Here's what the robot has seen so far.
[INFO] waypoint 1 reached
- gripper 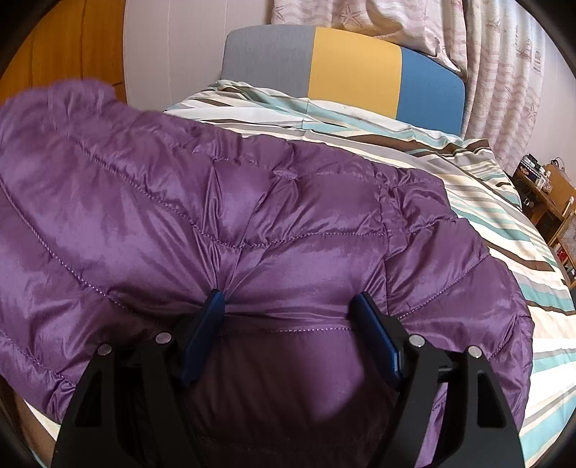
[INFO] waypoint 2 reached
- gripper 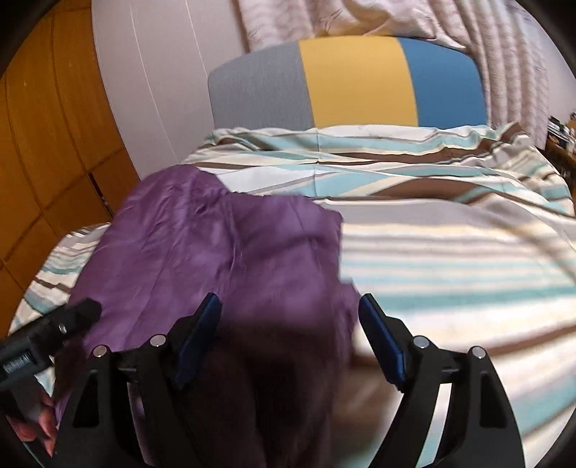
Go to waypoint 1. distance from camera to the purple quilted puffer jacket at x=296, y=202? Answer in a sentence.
Seen from the camera, the purple quilted puffer jacket at x=296, y=202 lies at a depth of 134 mm.
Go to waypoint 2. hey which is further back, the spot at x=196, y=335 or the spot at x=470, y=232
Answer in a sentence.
Of the two, the spot at x=196, y=335 and the spot at x=470, y=232, the farther is the spot at x=470, y=232.
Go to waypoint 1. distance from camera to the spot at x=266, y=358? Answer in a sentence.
The spot at x=266, y=358 has a depth from the camera of 91 mm.
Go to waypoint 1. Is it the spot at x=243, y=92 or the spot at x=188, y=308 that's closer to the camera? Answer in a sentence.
Between the spot at x=188, y=308 and the spot at x=243, y=92, the nearer to the camera turns out to be the spot at x=188, y=308.
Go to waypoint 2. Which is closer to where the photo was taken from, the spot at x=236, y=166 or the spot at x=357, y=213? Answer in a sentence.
Between the spot at x=236, y=166 and the spot at x=357, y=213, the one more in the foreground is the spot at x=357, y=213.
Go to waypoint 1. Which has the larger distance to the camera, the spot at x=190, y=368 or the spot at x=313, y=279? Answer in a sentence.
When the spot at x=190, y=368 and the spot at x=313, y=279 are compared by camera distance, the farther is the spot at x=313, y=279.
